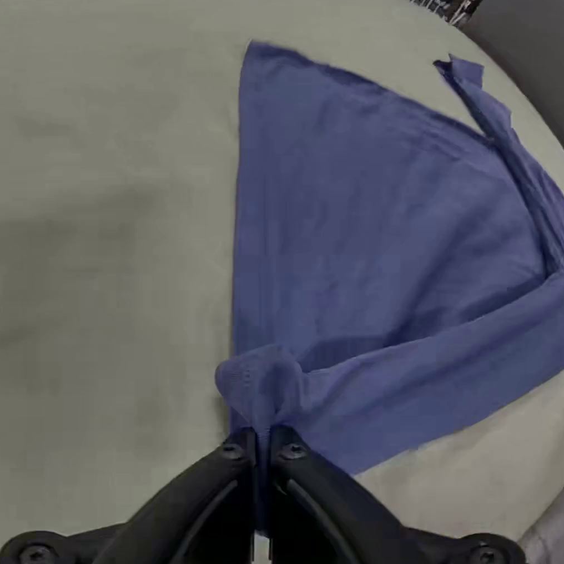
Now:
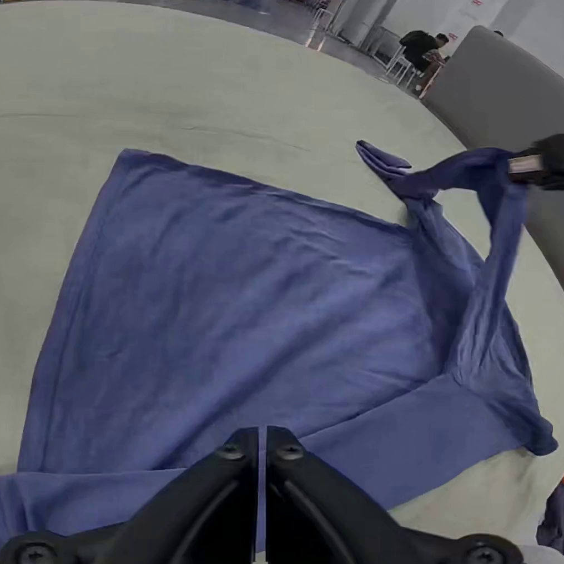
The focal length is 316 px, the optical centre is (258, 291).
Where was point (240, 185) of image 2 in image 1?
[366, 85]
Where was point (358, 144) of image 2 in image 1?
[436, 63]
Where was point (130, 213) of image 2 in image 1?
[282, 99]
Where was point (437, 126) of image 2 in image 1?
[480, 53]
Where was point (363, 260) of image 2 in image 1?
[479, 163]
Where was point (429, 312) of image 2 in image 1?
[531, 216]
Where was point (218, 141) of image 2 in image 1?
[327, 47]
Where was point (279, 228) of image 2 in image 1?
[411, 126]
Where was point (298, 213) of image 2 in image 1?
[419, 116]
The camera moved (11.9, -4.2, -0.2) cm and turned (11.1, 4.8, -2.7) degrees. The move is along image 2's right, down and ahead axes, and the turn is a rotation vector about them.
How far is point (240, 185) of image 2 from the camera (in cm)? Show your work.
In image 1: (366, 85)
Lens distortion: too large to triangulate
Estimated depth ≈ 33.2 cm
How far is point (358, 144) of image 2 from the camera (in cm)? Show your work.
In image 1: (436, 63)
Lens distortion: too large to triangulate
Estimated depth ≈ 51.4 cm
